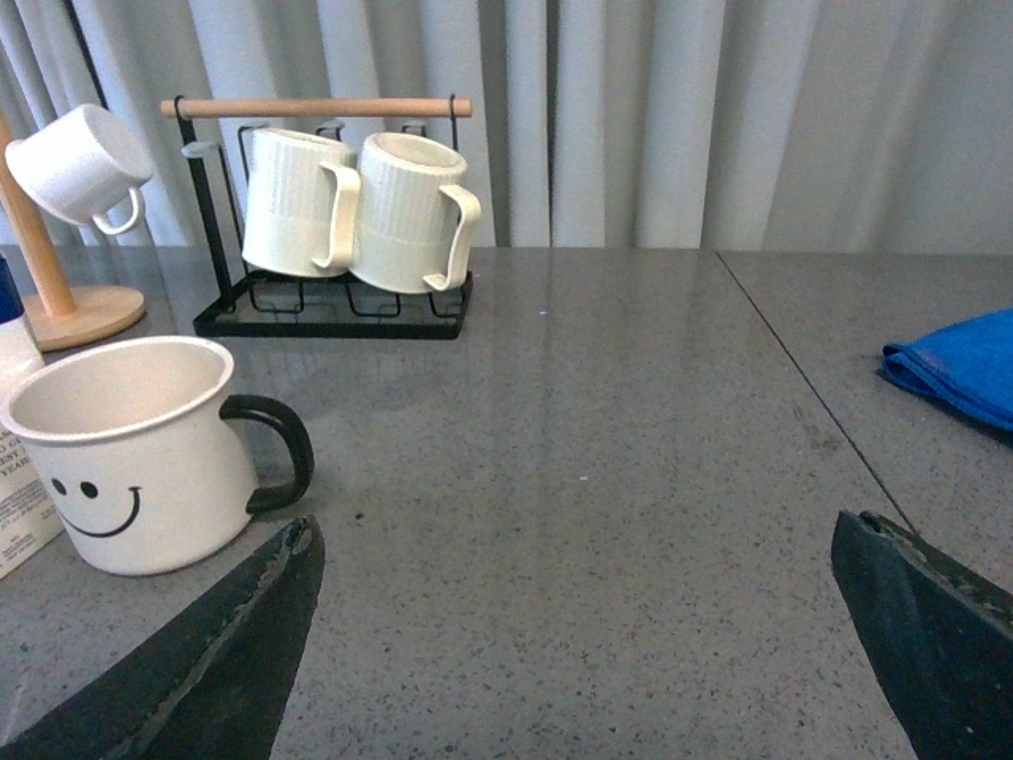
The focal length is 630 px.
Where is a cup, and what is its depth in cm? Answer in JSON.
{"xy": [132, 452], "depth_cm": 24.7}
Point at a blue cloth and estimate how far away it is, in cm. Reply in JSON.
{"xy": [958, 369], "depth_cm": 40.6}
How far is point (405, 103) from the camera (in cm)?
45.5
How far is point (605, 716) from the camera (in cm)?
23.0
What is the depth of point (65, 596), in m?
0.279
